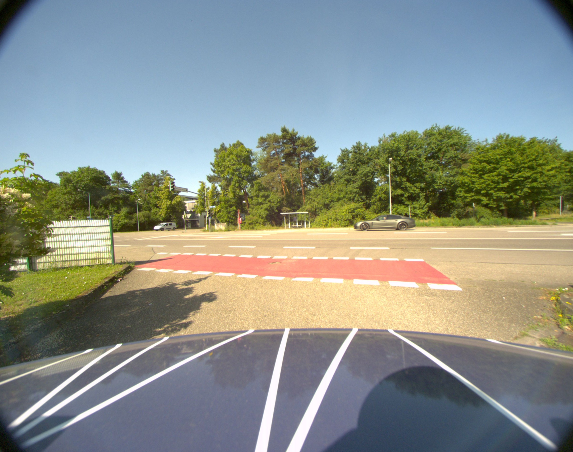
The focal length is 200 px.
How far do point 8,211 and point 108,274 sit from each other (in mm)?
4157

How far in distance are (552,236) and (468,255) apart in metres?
7.64

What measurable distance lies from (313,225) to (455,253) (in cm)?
2231

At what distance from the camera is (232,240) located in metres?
14.2

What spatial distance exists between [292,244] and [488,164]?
83.8 feet

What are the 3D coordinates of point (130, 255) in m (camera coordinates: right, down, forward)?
(-7.66, 1.31, 9.81)

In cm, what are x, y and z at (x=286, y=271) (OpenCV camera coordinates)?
(-3, 129, 605)

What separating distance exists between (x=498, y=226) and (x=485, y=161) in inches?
355

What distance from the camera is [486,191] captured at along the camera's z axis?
835 inches

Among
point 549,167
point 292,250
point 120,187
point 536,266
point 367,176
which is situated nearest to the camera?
point 536,266

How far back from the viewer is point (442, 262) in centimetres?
612

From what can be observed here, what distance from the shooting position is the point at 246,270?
636cm

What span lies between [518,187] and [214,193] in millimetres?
48342

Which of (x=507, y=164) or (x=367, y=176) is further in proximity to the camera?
(x=367, y=176)

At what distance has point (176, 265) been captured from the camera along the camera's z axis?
7263 mm

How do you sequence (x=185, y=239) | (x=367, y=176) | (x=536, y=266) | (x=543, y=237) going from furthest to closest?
(x=367, y=176) → (x=185, y=239) → (x=543, y=237) → (x=536, y=266)

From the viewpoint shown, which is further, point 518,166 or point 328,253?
point 518,166

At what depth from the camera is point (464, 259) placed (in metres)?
6.30

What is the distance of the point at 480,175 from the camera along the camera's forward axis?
2245 cm

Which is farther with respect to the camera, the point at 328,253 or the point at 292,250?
the point at 292,250

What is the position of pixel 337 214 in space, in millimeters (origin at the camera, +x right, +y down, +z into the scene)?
(7108, -1902, 28805)

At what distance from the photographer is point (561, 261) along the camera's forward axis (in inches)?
223

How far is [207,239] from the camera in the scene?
15771 millimetres
